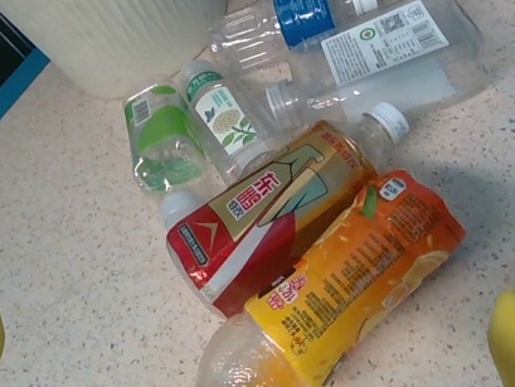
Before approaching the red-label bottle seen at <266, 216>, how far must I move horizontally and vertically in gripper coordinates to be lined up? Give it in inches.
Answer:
0.7 inches to the right, then 4.4 inches down
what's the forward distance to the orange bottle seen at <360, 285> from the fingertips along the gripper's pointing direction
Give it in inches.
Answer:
5.2 inches
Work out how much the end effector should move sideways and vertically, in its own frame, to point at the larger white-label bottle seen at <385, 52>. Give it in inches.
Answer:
4.4 inches to the right, then 1.5 inches down
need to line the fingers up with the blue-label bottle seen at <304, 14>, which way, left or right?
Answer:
right
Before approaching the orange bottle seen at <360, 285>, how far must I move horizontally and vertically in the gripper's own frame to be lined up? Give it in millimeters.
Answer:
65 millimeters to the right, then 118 millimeters down
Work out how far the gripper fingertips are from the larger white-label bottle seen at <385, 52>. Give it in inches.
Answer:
12.4 inches
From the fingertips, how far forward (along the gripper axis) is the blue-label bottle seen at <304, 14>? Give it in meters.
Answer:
0.373 meters
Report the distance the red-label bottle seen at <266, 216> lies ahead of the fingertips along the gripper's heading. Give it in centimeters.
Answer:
18.5 centimeters
